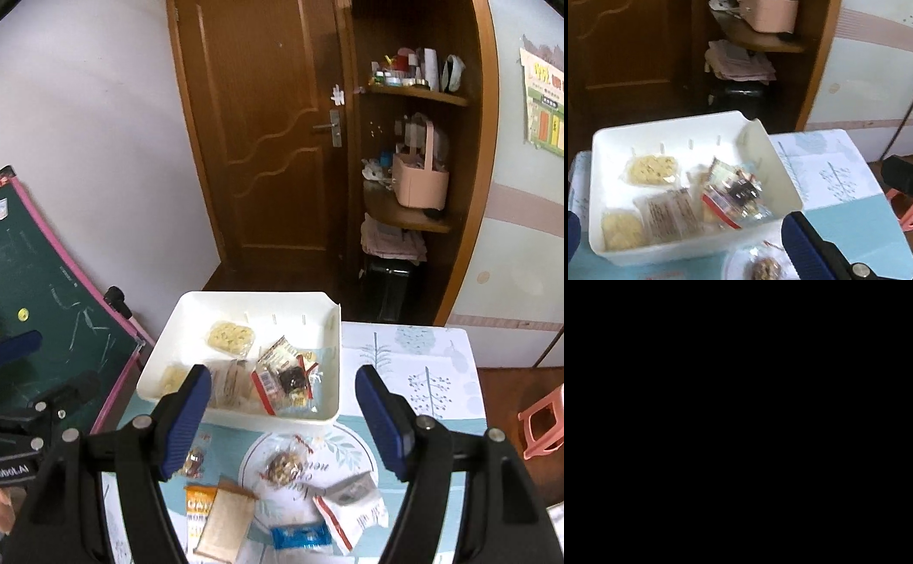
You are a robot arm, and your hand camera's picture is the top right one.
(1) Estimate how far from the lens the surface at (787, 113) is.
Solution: 45.8 inches
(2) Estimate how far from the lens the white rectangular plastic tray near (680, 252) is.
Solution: 13.2 inches
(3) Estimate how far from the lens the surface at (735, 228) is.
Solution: 15.4 inches
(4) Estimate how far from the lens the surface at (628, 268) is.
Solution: 13.5 inches
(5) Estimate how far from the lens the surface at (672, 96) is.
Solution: 62.8 inches
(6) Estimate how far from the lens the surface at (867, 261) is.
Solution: 16.2 inches
